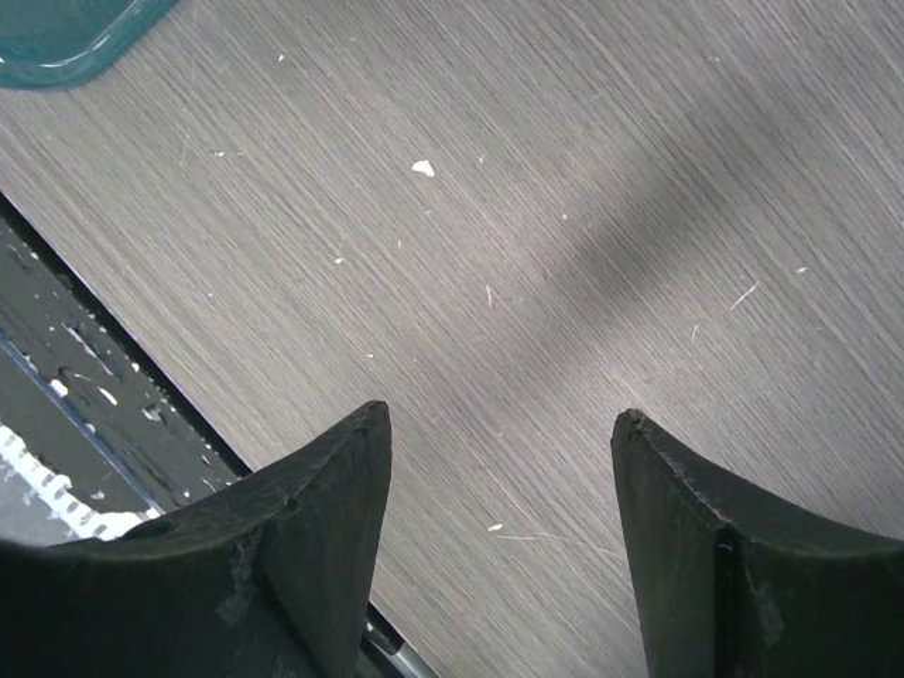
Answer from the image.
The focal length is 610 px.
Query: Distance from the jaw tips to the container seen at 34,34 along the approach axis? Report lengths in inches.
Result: 8.9 inches
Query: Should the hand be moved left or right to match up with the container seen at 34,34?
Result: Left
